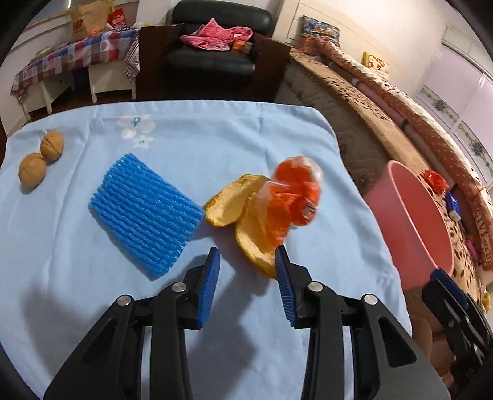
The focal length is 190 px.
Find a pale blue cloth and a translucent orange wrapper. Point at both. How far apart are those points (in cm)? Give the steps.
Pale blue cloth: pixel (254, 334), depth ~ 10.5 cm
Translucent orange wrapper: pixel (288, 199), depth ~ 12.2 cm
Difference across the image ~ 9.3 cm
Depth difference = 12.2 - 10.5 = 1.7 cm
Distance = sqrt(difference across the image**2 + depth difference**2) = sqrt(9.3**2 + 1.7**2) = 9.5 cm
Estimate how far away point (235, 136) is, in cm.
20.3
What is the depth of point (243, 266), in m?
0.13
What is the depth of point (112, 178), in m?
0.12
